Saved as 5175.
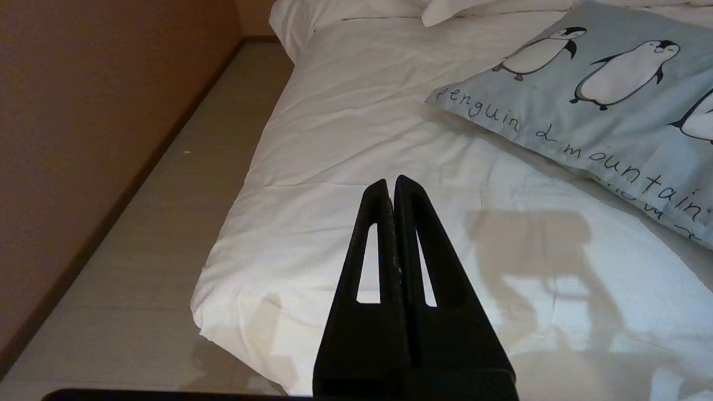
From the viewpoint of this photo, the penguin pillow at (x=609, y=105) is 17.5 inches away.
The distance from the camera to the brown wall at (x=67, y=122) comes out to 43.6 inches.
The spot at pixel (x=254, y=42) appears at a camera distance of 88.5 inches.
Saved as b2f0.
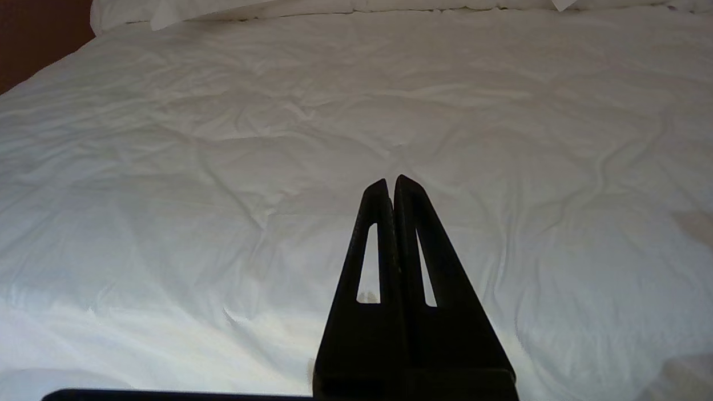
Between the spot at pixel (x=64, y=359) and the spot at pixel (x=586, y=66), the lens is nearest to the spot at pixel (x=64, y=359).
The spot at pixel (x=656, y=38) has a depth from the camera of 33.9 inches.
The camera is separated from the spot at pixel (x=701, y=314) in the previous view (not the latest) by 15.2 inches.
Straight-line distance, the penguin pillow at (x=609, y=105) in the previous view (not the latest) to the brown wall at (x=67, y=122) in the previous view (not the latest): 53.2 inches.
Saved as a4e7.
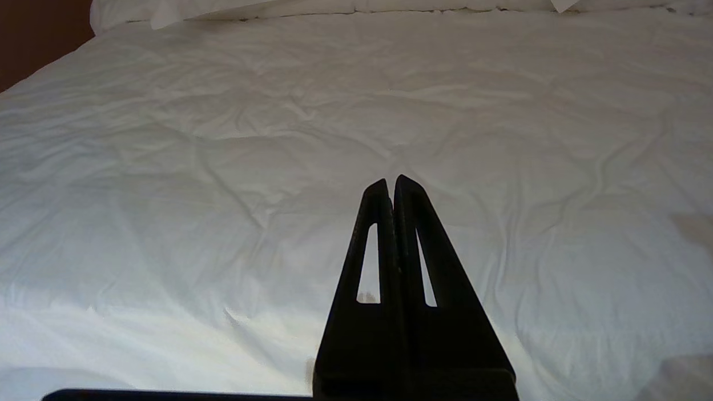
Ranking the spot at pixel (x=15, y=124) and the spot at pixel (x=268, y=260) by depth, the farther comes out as the spot at pixel (x=15, y=124).
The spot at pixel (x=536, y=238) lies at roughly 17.1 inches from the camera.
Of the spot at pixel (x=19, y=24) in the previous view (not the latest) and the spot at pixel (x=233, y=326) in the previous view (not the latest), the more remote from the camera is the spot at pixel (x=19, y=24) in the previous view (not the latest).
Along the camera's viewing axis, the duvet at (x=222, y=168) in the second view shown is 21.7 inches out.
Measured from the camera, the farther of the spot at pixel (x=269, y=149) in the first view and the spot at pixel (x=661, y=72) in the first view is the spot at pixel (x=269, y=149) in the first view.
